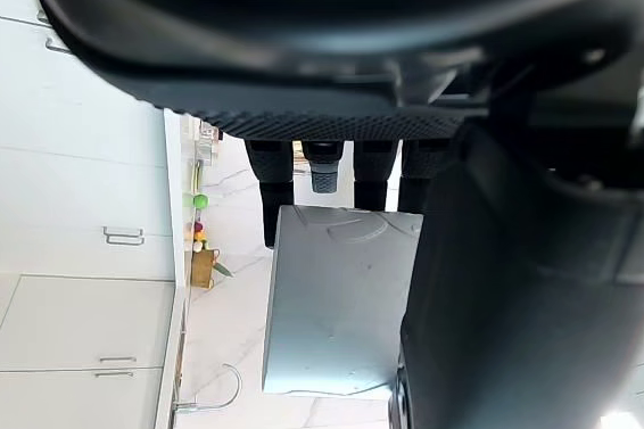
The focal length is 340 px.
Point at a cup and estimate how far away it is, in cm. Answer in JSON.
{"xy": [336, 297], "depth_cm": 10.4}
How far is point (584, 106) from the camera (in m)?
0.043
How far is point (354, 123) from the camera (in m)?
0.078
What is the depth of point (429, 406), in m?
0.061
